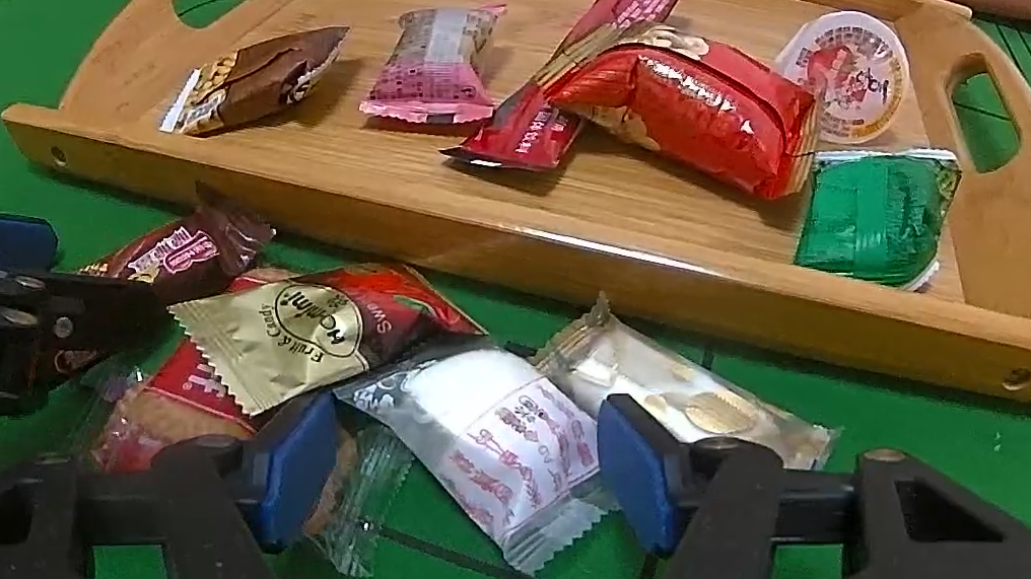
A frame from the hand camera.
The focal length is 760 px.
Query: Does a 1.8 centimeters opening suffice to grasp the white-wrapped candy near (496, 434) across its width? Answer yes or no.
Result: No
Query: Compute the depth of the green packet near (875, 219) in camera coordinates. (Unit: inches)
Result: 7.3 inches
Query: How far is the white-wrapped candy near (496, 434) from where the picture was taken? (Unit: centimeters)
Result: 15.2 centimeters
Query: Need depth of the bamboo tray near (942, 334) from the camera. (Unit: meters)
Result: 0.162 meters
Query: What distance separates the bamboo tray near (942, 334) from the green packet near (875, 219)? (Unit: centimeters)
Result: 3.8 centimeters
